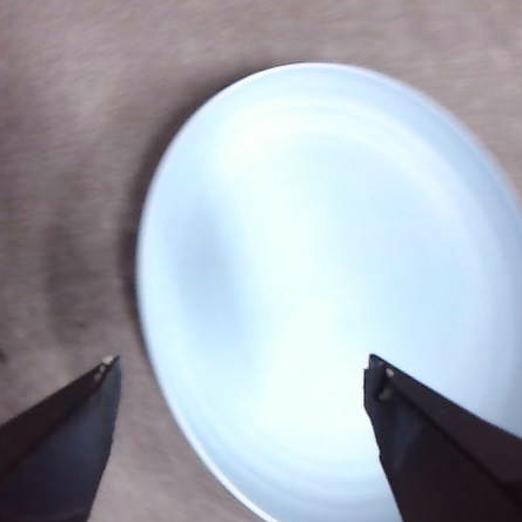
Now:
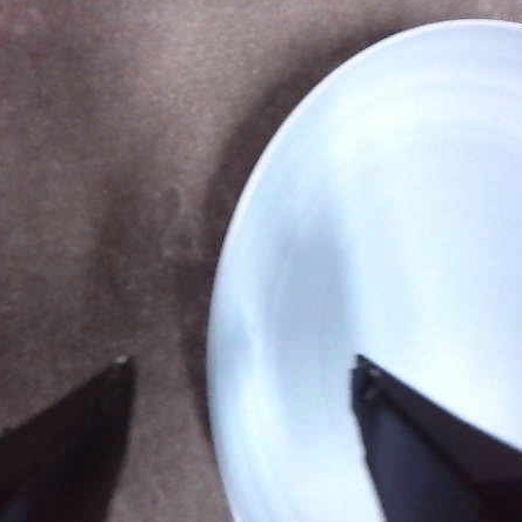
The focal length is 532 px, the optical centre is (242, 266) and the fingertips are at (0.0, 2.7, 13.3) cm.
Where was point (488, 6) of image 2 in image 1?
[330, 54]
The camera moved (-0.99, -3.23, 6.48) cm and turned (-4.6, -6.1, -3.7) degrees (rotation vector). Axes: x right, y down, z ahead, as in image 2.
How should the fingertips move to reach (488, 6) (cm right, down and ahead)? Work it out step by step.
In image 1: (330, 54)
Lens distortion: small
Corrected for the turn = (330, 54) rotated by (4.6, 6.1, 3.7) degrees = (410, 5)
Parallax in x = 410 − 488 = -78 px
Pixels from centre = 410 − 242 = 168 px
Depth = (focal length × move right − pixels from centre × move ahead) ÷ parallax = (532 × (-0.99) − 168 × 6.48) ÷ (-78) = (-526.68 − 1088.64) ÷ (-78) = -1615.32 ÷ (-78) = 20.7 cm
Right of the camera = (x − centre x) × depth ÷ focal length = (488 − 242) × 20.7 ÷ 532 = 9.6 cm
Down from the camera = (y − centre y) × depth ÷ focal length = (6 − 266) × 20.7 ÷ 532 = -10.1 cm
Offset = (right, down, depth) − fingertips = (9.6, -10.1, 20.7) − (0.0, 2.7, 13.3) = (9.6, -12.8, 7.4) cm
If I closed now, would that point be between the fingertips? no
